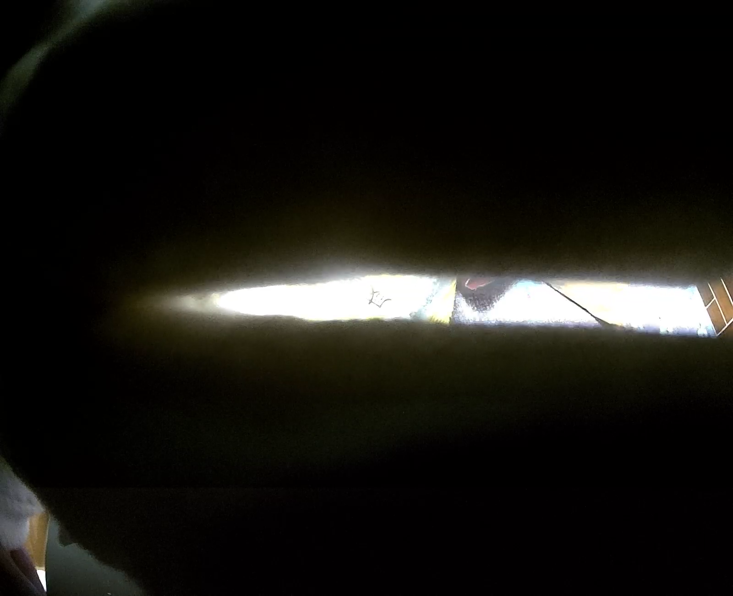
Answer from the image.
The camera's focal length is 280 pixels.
> Find the real distance, not the image one, between point (x=531, y=294) and point (x=568, y=309).
~2.9 centimeters
> What's the range from the camera to point (x=559, y=312)?
~13.2 centimeters
> Point (x=568, y=309) — depth?
~13.3 centimeters
